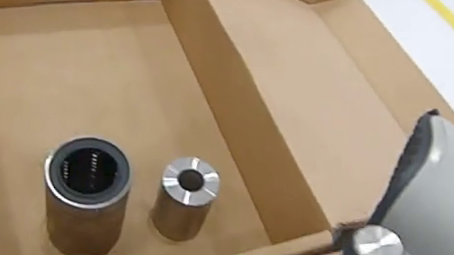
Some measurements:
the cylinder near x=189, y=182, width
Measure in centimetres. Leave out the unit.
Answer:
3.5
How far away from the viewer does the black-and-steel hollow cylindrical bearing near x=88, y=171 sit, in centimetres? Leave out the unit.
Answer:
30.3
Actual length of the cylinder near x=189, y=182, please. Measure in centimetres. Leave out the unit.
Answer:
6.0
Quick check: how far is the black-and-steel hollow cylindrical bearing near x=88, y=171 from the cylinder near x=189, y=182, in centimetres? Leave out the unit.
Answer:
7.1
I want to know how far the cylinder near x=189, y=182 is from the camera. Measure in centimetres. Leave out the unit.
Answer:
33.2
